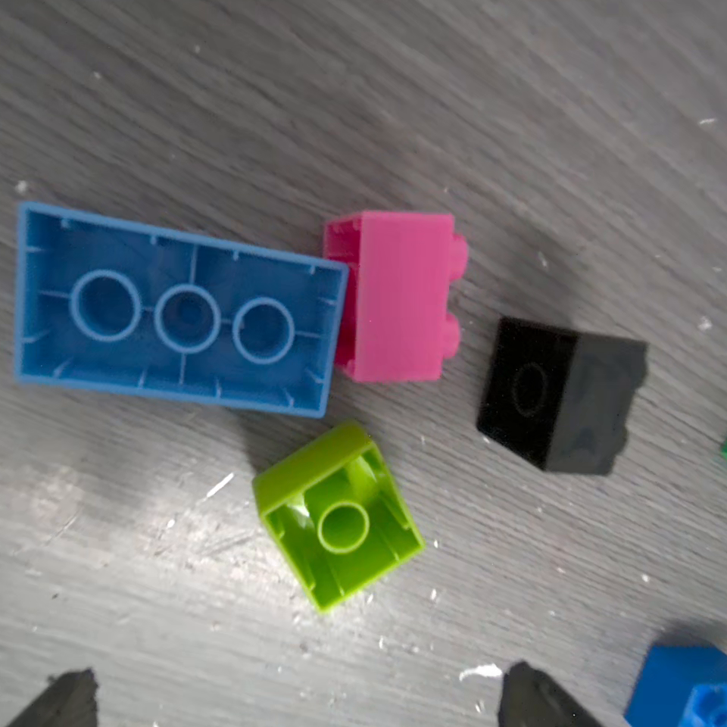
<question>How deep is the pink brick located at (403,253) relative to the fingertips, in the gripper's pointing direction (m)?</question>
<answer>about 0.040 m</answer>
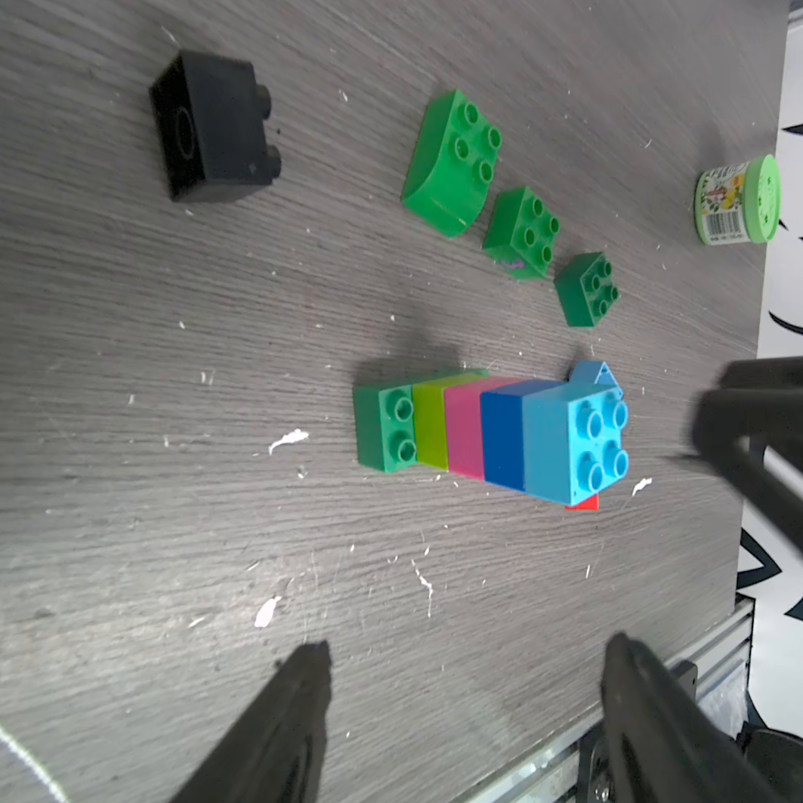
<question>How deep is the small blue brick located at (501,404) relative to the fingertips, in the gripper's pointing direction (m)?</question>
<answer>about 0.090 m</answer>
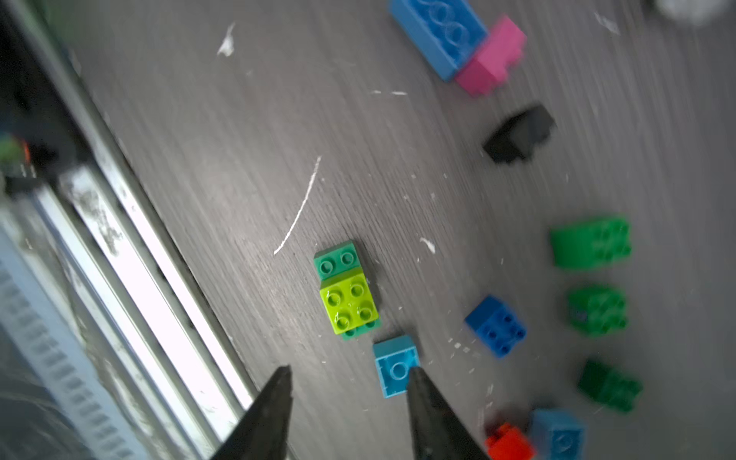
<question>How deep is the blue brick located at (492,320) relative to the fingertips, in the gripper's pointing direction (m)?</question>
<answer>about 0.089 m</answer>
